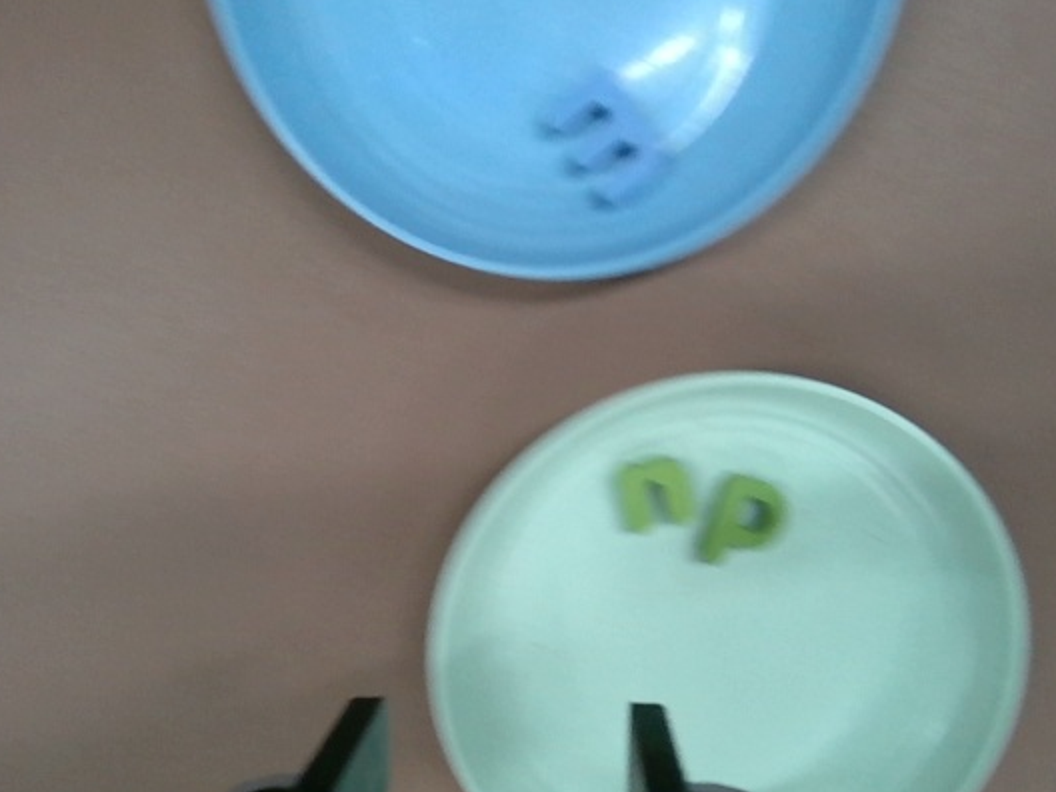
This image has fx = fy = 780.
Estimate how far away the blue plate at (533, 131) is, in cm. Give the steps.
True size ≈ 16.8 cm
Opposite edges: (275, 131), (839, 131)
Apparent size = 839 - 275 = 564 px
Distance = focal length × true size / apparent size = 780 × 16.8 / 564 = 23.2 cm
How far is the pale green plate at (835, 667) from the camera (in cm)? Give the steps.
True size ≈ 20.4 cm
Opposite edges: (429, 677), (1020, 574)
Apparent size = √((1020 - 429)² + (677 - 574)²) = 600 px
Distance = focal length × true size / apparent size = 780 × 20.4 / 600 = 26.5 cm
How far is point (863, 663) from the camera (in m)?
0.284
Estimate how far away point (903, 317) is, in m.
0.262
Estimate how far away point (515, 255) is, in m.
0.240
